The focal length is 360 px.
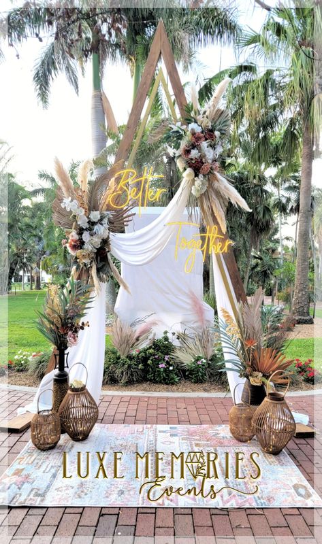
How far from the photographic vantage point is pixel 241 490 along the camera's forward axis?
2664 millimetres

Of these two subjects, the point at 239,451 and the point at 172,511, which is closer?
the point at 172,511

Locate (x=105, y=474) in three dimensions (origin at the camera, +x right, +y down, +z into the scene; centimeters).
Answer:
(-43, 156, 279)

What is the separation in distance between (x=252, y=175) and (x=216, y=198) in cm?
713

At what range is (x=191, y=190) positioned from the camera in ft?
12.4

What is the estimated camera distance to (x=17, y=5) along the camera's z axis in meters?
11.2

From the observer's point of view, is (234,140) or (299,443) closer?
(299,443)

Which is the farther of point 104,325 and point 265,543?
point 104,325

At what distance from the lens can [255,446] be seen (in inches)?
129

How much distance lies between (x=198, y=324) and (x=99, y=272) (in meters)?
3.15

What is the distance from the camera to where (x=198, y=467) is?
2.90 metres

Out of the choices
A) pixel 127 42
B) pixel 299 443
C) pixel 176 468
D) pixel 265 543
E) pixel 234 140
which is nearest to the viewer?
pixel 265 543

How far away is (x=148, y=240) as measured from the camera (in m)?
3.94

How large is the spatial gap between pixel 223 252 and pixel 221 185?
729 millimetres

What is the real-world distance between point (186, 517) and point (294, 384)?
10.9 ft

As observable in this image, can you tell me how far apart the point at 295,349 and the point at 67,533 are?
22.0ft

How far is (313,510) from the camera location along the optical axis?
2.48 metres

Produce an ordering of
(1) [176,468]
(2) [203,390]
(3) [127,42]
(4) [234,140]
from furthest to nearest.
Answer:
(3) [127,42]
(4) [234,140]
(2) [203,390]
(1) [176,468]

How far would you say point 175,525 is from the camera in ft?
7.57

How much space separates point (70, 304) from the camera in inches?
133

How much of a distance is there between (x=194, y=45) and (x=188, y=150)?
1022cm

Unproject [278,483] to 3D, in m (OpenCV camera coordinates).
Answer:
(0.90, 1.62, 2.77)

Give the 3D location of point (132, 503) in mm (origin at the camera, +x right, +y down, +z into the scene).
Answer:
(-198, 1607, 2510)
